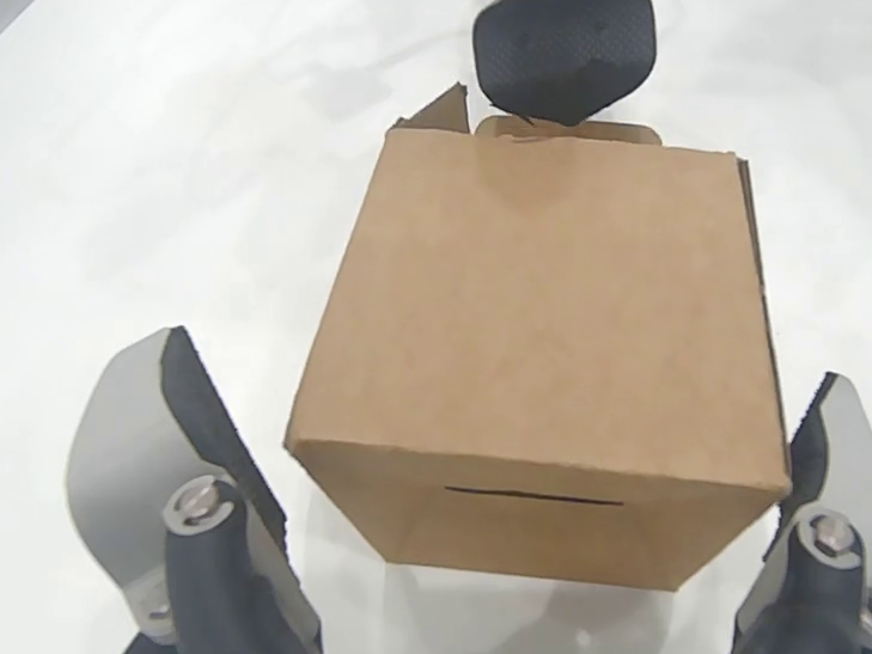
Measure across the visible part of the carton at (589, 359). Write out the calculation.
Physical size ≈ 8.1 cm
Opposite edges: (328, 303), (782, 402)
Size in the image = √((782 - 328)² + (402 - 303)²) = 465 px
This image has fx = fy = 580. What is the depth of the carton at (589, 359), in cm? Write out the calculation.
Depth = focal length × physical size / size in the image = 580 × 8.1 / 465 = 10.1 cm
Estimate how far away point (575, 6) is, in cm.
17.6
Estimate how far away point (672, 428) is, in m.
0.090
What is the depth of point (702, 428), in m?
0.090
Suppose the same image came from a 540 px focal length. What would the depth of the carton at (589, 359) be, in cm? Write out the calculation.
Depth = focal length × physical size / size in the image = 540 × 8.1 / 465 = 9.4 cm
